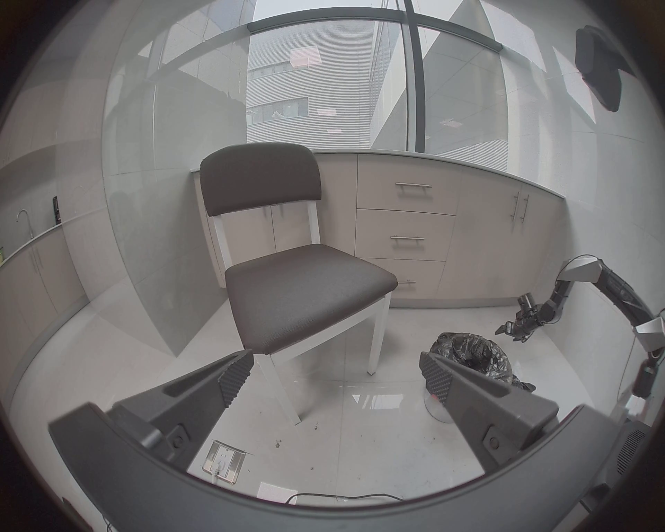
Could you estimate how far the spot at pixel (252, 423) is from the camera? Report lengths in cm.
about 44.3 centimetres
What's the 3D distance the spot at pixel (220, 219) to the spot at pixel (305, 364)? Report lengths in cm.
about 62.7 centimetres
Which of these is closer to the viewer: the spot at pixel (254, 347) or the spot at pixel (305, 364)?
the spot at pixel (254, 347)
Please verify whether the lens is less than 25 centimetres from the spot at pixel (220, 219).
no
